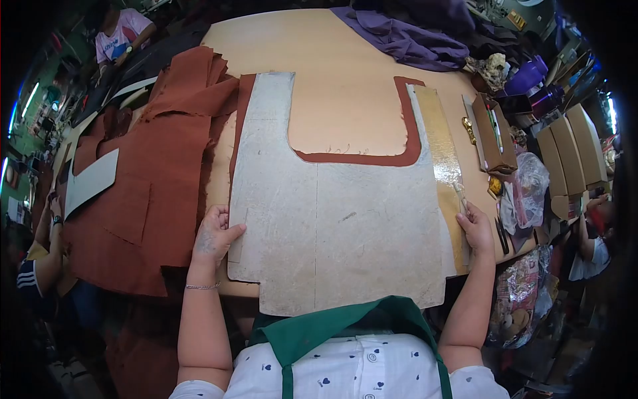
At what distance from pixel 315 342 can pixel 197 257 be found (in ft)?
0.649

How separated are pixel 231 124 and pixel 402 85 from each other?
1.400 feet

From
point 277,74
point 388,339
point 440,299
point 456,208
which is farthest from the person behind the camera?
point 277,74

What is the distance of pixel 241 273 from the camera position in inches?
12.67

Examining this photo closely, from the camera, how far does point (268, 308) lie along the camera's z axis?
1.021ft

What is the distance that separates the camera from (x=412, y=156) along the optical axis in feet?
1.253

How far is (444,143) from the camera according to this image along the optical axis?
0.383m

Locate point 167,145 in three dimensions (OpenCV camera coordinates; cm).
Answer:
(-25.2, -9.7, 26.6)

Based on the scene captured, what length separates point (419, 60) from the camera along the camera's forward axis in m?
0.415

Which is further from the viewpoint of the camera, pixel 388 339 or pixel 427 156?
pixel 427 156

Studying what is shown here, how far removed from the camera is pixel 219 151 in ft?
1.248

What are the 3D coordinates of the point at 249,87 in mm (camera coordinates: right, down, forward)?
(-160, -274, 406)

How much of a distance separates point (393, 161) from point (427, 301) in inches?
11.14

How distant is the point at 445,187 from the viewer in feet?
1.188

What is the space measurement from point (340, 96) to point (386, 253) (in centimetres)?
34.3

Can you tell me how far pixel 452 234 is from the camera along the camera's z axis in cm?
33.6

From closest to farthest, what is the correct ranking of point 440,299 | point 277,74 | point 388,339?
point 388,339, point 440,299, point 277,74

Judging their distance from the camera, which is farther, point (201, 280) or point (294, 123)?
point (294, 123)

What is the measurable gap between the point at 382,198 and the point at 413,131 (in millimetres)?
181

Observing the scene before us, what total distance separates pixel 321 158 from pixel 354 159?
2.47 inches

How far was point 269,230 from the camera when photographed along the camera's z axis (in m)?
0.341

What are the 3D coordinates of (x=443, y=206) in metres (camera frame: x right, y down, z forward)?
(0.250, 0.005, 0.350)

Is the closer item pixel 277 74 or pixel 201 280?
pixel 201 280
